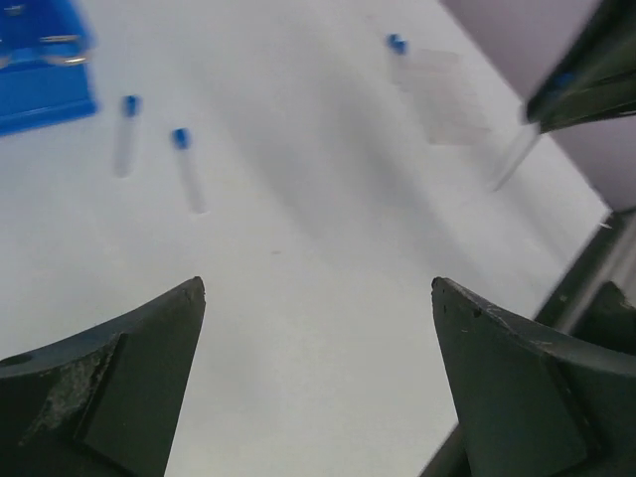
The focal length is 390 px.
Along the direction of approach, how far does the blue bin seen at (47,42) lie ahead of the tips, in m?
That'd be 0.211 m.
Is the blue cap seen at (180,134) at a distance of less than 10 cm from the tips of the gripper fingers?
No.
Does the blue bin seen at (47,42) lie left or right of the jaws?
Confirmed: left.
